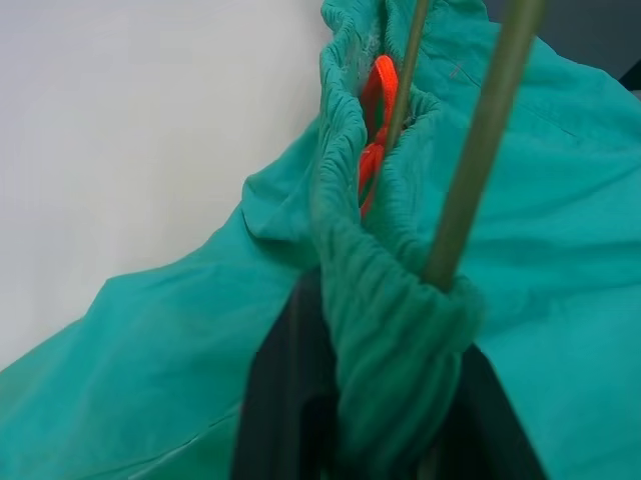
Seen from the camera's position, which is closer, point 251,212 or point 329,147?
point 329,147

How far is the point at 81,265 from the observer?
204mm

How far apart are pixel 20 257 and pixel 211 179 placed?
0.367 feet

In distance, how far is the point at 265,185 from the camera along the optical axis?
18.0cm

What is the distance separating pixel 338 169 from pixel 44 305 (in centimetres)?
18.6

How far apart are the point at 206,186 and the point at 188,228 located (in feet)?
0.09

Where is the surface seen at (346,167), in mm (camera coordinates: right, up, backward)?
(5, 16, -84)

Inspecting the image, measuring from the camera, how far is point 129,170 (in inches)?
9.11

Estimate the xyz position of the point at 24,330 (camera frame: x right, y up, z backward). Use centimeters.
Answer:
(-14.3, -4.2, -18.7)

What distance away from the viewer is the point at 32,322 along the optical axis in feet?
0.62

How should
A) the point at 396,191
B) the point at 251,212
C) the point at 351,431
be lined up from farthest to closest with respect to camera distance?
the point at 251,212, the point at 396,191, the point at 351,431

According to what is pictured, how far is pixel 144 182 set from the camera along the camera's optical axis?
22.6 centimetres

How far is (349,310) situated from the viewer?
0.06m

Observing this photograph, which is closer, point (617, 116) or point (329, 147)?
point (329, 147)

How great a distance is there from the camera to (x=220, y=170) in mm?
223

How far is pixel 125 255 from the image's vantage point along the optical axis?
0.662ft

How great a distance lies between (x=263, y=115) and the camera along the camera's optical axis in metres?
0.24

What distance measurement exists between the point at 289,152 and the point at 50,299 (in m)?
0.14

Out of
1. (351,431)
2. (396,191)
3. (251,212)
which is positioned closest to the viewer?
(351,431)

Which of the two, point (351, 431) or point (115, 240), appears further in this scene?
point (115, 240)

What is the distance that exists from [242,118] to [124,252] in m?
0.10

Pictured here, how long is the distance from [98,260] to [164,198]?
47 millimetres

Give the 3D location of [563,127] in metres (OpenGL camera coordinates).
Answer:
(0.113, 0.054, -0.183)
